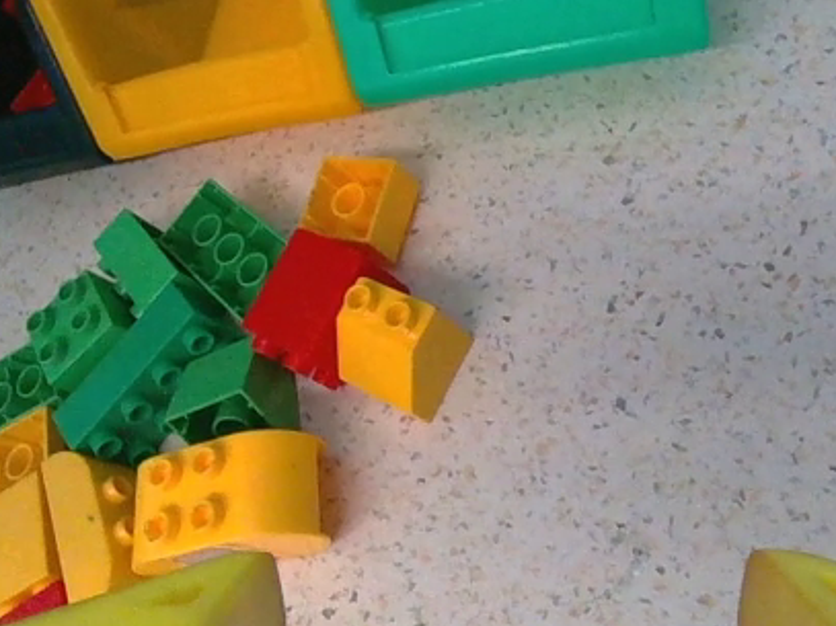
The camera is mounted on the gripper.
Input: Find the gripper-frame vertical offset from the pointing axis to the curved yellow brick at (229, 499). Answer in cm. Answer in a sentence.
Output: For the arm to point straight at the curved yellow brick at (229, 499), its up/down shift in the end effector's frame is 8.2 centimeters down.
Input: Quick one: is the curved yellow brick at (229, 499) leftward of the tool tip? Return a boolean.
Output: true
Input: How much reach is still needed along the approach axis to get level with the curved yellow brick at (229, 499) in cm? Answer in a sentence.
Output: The curved yellow brick at (229, 499) lies ahead of the gripper tips, along the gripper axis, by 11.1 centimeters.
